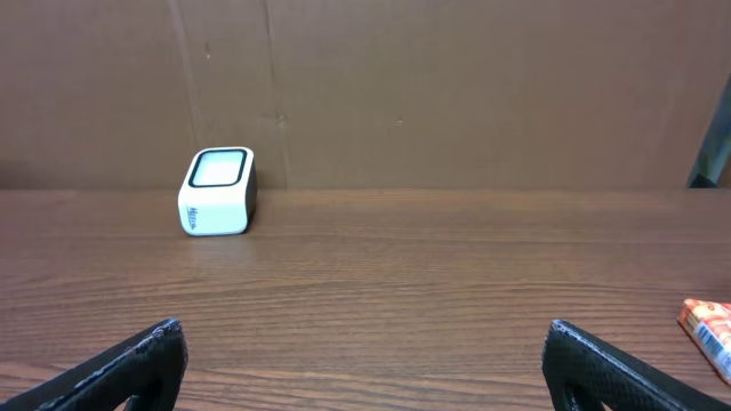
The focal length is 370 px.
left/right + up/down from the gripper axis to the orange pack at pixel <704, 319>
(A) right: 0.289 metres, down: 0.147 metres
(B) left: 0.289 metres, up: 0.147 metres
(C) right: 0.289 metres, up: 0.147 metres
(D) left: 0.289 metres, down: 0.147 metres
A
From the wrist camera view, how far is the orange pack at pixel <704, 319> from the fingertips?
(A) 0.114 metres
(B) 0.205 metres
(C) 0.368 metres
C
